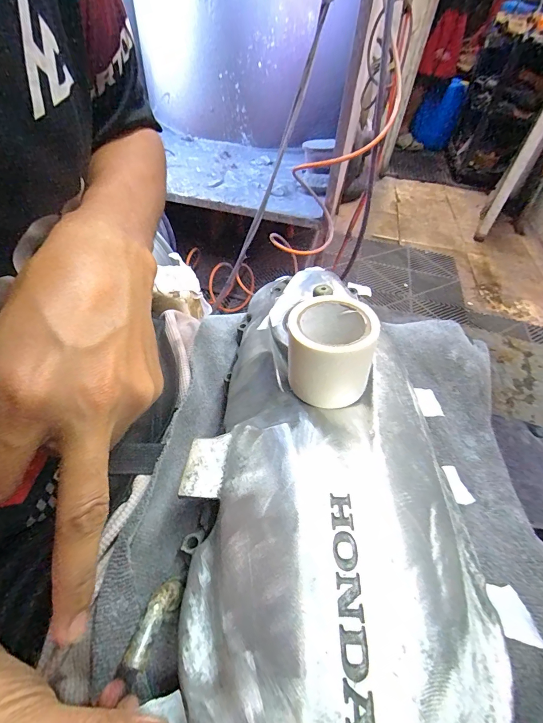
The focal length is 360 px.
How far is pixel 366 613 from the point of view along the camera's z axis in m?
0.138

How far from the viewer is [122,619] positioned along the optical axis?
7.60 inches

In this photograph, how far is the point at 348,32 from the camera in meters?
0.883

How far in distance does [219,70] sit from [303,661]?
4.802 ft

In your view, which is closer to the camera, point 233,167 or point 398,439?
point 398,439

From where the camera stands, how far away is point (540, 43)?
192.2cm

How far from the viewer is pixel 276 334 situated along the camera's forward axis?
0.281m

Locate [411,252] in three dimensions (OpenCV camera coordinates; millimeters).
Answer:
(602, -470, 1532)

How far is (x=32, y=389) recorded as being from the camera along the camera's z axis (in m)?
0.140

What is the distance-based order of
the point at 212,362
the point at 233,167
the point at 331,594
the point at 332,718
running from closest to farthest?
the point at 332,718 < the point at 331,594 < the point at 212,362 < the point at 233,167

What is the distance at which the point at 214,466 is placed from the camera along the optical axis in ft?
0.686

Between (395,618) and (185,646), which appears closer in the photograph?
(395,618)

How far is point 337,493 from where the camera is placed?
0.563ft

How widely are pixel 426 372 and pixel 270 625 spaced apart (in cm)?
26.3

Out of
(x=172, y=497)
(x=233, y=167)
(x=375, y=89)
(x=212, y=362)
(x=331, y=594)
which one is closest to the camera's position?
(x=331, y=594)

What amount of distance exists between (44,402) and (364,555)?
14.6cm

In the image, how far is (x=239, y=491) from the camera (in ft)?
0.617

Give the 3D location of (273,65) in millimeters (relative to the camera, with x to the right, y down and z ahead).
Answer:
(6, -944, 1137)

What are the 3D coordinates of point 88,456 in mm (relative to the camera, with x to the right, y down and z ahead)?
(-77, 40, 151)

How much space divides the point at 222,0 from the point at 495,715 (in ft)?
4.873

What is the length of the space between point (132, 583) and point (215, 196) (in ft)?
3.042

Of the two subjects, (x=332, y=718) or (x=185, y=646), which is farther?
(x=185, y=646)

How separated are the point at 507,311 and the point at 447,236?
0.632 metres
